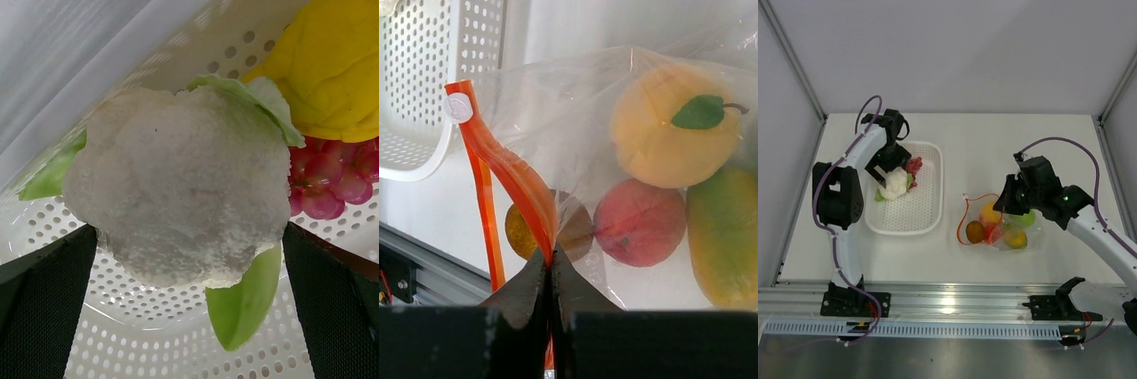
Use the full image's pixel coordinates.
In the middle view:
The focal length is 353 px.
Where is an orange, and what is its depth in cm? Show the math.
Location: (666, 129)
Edges: (629, 173), (720, 82)
Apparent span = sqrt((720 - 629)**2 + (173 - 82)**2) = 129 px
True span ~ 9.2 cm
Distance = focal length * true span / apparent span = 353 * 9.2 / 129 = 25.2 cm
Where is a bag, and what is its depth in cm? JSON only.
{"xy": [617, 80], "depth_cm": 30.0}
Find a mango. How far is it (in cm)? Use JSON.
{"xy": [742, 240], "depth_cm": 22.8}
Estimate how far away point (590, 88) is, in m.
0.31
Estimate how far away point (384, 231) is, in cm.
53.1
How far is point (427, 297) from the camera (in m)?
0.51
